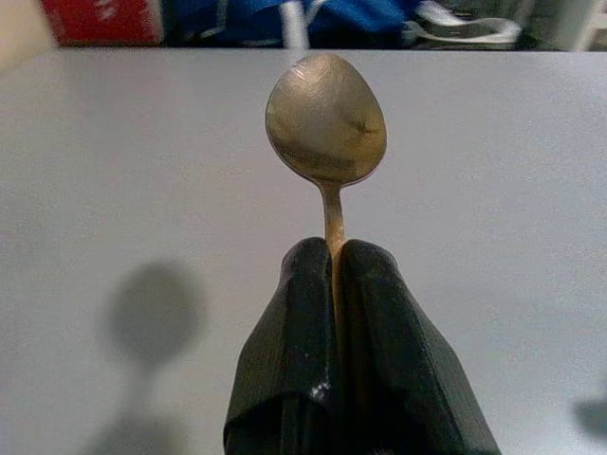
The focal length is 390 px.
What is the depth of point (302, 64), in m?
0.137
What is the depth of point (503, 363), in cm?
17.5
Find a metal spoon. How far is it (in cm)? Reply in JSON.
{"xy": [325, 127], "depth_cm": 12.8}
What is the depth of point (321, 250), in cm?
9.2
